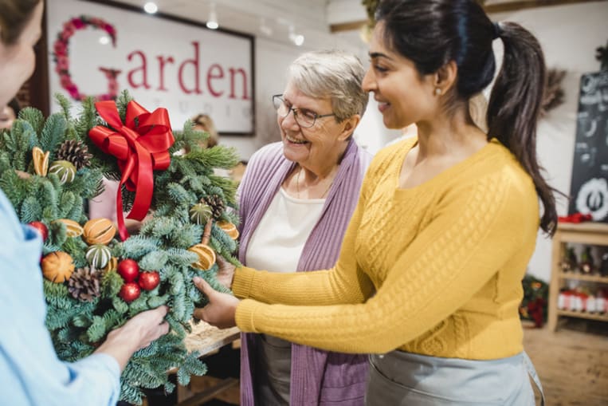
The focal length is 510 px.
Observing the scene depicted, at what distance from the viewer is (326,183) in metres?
1.65

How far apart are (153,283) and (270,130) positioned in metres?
4.96

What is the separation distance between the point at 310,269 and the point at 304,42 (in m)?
5.19

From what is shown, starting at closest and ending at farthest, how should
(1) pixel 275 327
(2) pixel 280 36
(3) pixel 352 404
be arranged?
(1) pixel 275 327
(3) pixel 352 404
(2) pixel 280 36

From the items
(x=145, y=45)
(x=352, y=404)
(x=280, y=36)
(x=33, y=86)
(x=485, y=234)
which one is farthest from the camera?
(x=280, y=36)

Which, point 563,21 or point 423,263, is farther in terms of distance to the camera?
point 563,21

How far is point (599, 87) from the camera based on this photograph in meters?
4.58

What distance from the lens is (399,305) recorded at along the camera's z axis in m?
1.01

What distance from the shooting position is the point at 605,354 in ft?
13.2

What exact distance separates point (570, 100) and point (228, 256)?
4539mm

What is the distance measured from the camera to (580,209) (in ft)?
15.5

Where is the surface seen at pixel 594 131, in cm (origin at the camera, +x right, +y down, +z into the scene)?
(265, -65, 466)

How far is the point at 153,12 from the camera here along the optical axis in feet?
14.4

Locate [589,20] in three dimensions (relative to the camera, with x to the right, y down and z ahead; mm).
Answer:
(2599, -1662, 4652)

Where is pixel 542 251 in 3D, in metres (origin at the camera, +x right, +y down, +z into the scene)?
(2.34, 0.48, 5.02)

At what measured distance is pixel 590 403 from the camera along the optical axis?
325 centimetres

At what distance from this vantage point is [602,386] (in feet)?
11.4

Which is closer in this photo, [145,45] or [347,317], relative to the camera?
[347,317]

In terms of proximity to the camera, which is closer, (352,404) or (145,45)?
(352,404)

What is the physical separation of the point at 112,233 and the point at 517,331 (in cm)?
90

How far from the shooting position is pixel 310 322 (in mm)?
1126

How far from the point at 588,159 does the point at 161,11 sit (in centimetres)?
410

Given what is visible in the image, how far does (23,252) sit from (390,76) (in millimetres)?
738
